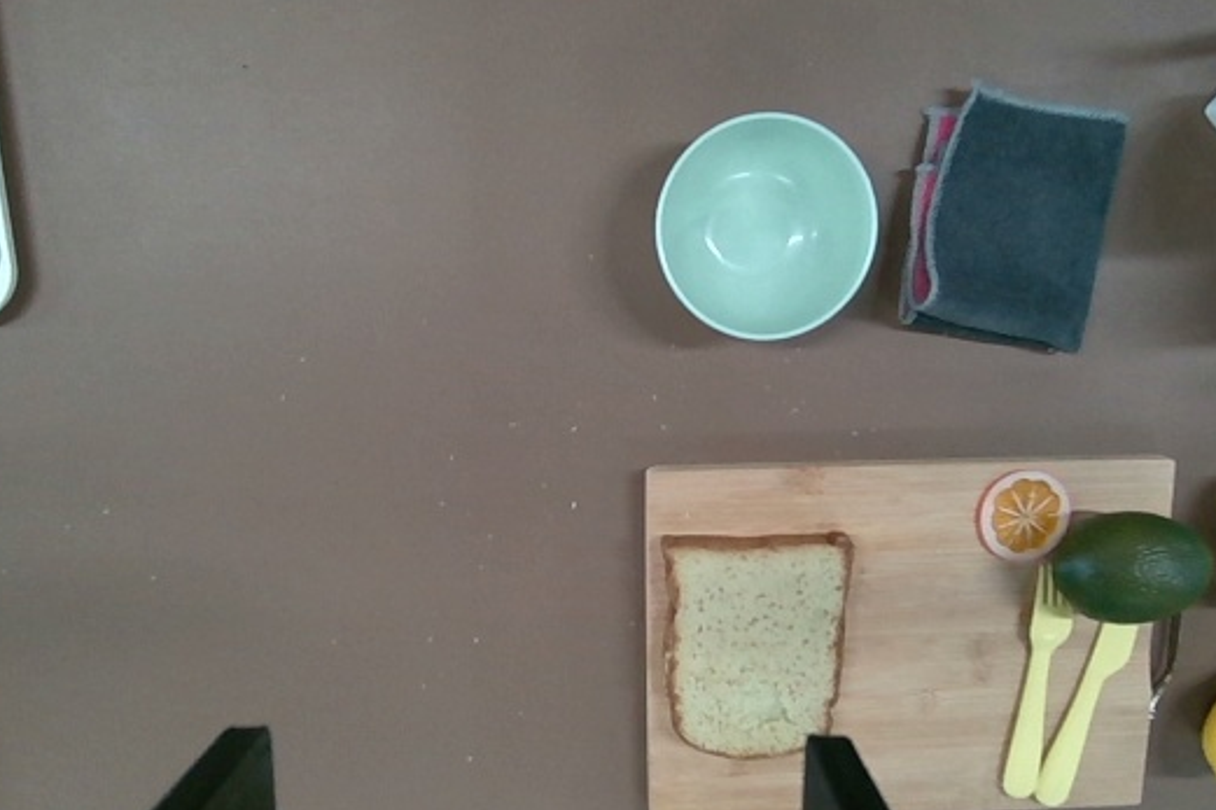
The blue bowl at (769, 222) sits 52 cm from the camera.
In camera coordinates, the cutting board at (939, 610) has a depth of 57 cm.
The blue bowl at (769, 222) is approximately 12 cm in width.
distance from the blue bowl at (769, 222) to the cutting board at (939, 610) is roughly 27 cm
